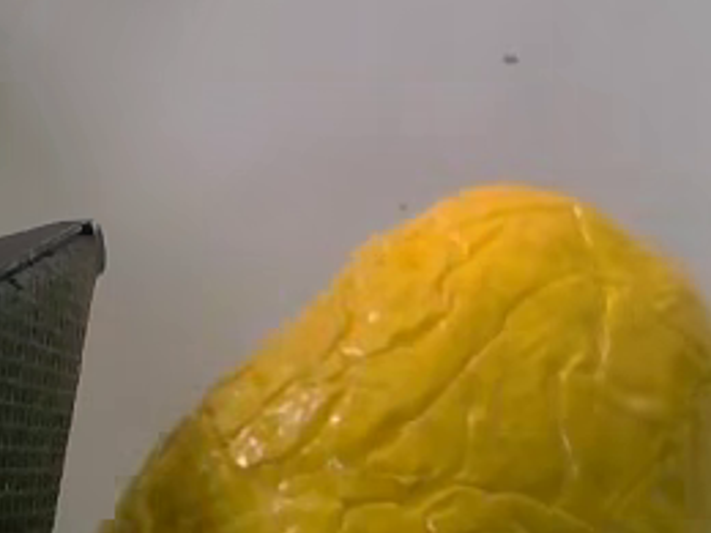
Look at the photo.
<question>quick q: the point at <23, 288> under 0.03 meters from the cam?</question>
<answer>no</answer>
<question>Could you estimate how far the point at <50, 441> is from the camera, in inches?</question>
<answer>3.3 inches</answer>
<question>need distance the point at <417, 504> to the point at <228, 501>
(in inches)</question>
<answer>0.6 inches</answer>
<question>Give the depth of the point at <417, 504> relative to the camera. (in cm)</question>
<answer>8.7 centimeters</answer>
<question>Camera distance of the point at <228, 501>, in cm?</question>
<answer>8.9 centimeters</answer>
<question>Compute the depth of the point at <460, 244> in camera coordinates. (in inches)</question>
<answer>4.0 inches</answer>
